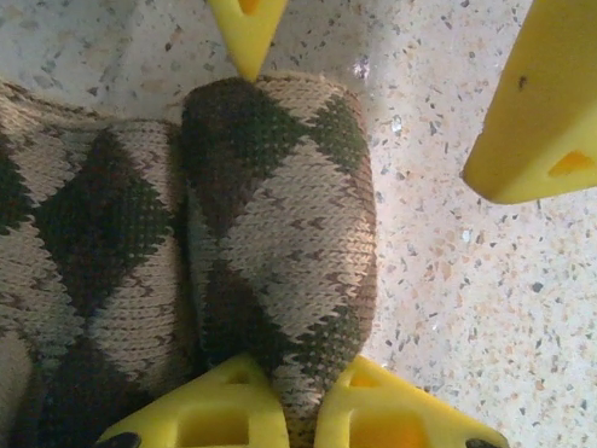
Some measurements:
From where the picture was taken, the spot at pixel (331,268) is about 7.9 cm away.
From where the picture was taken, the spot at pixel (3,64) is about 9.4 cm away.
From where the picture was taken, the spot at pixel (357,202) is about 8.3 cm away.
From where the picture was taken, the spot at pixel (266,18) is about 6.3 cm away.
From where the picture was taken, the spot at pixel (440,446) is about 6.1 cm away.
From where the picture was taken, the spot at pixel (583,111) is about 6.9 cm away.
